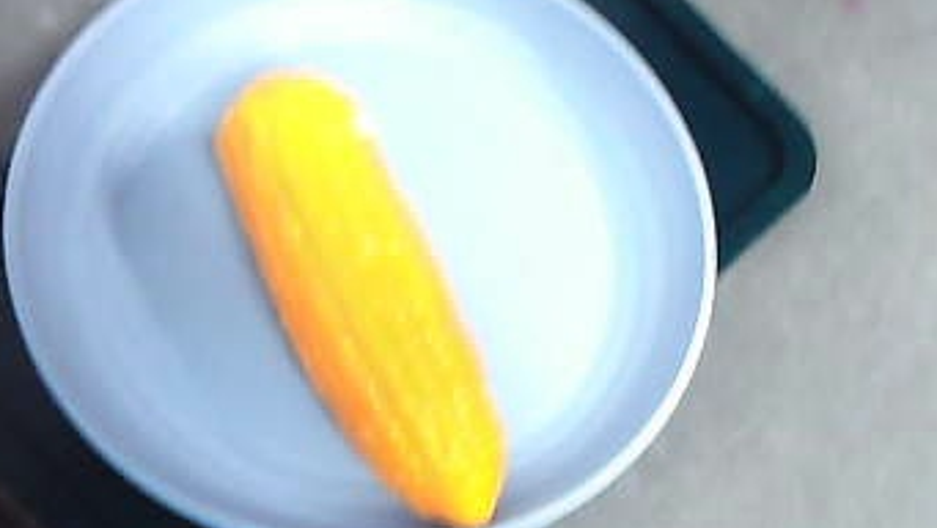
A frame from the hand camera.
(1) Depth estimate for the corn @ (364, 301), please. Report lengths in cm. A rough figure will do. Number only.
Solution: 35
(2) Would the corn @ (364, 301) make it through a 2 cm-wide passage?
Solution: nope
(3) Estimate the physical length of the corn @ (364, 301) from the picture. Report lengths in cm. A rough figure will do. Number only.
Solution: 15
(4) Give me the direct distance from the plate @ (583, 149) to the corn @ (364, 301). Report lengths in cm. A rough figure will do. Number only.
Solution: 10
